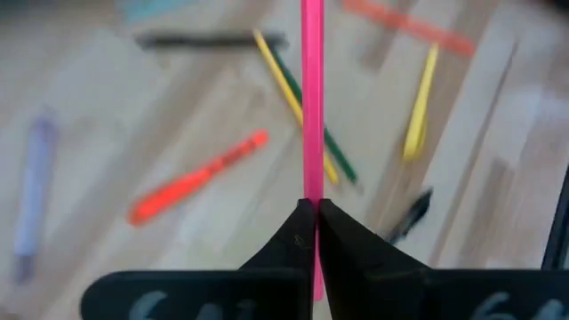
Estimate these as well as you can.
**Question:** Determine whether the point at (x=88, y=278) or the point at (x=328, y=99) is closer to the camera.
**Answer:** The point at (x=88, y=278).

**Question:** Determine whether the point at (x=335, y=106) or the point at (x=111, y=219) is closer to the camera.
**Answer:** The point at (x=111, y=219).

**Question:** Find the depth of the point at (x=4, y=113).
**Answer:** About 250mm.

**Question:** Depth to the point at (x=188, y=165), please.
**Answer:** About 261mm.

